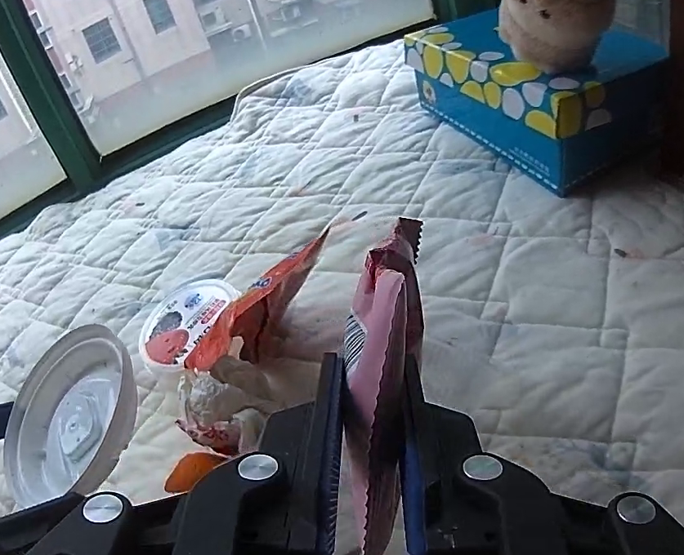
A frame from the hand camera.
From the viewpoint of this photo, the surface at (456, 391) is 27.4 cm away.
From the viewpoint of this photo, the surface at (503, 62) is 35.5 cm away.
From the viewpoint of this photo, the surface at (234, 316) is 27.1 cm away.
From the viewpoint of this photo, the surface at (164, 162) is 60.9 cm away.
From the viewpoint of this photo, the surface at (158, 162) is 62.1 cm away.
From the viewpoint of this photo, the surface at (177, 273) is 43.6 cm away.
